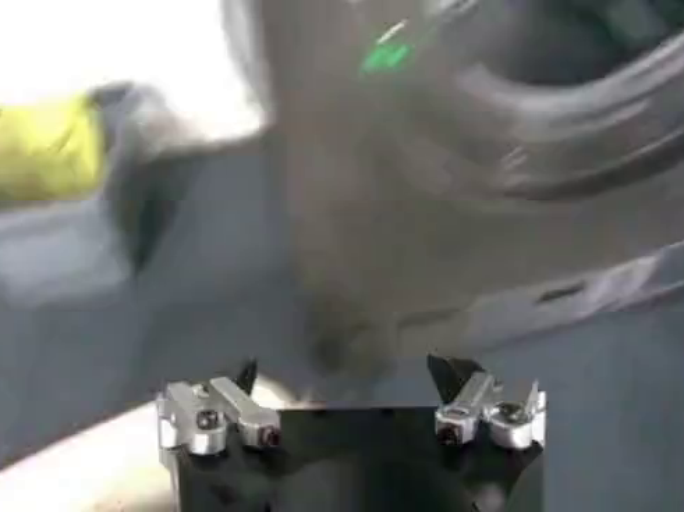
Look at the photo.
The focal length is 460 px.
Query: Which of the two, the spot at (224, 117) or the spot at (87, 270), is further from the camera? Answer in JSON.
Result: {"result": "spot at (224, 117)"}
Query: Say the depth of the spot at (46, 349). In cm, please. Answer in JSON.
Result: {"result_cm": 74.7}
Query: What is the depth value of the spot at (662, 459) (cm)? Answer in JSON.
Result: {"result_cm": 56.6}
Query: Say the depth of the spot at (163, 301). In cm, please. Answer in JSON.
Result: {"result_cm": 79.7}
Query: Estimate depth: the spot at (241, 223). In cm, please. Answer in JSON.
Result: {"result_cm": 92.4}
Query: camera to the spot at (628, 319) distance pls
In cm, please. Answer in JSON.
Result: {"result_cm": 70.2}
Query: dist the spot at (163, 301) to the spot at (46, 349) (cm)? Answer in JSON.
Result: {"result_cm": 20.3}
